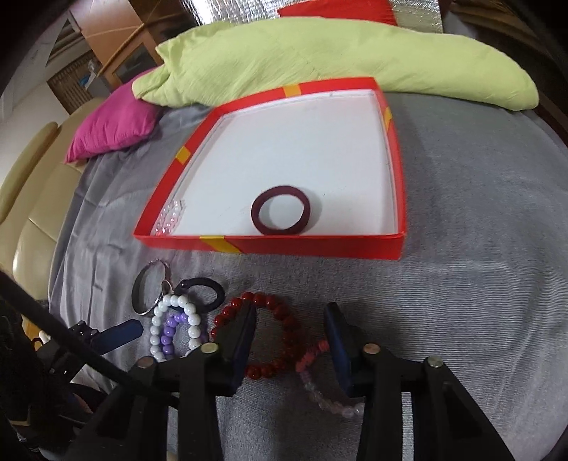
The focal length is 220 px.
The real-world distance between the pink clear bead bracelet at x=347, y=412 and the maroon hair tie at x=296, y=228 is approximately 13 centimetres.
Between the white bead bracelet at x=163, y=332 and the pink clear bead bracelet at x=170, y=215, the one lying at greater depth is the pink clear bead bracelet.
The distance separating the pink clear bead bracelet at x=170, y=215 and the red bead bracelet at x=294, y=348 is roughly 21 centimetres.
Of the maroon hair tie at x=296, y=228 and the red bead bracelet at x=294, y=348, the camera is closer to the red bead bracelet.
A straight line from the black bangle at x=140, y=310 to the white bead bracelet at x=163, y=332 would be 5 centimetres long.
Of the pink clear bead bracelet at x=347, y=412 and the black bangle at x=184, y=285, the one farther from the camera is the black bangle.
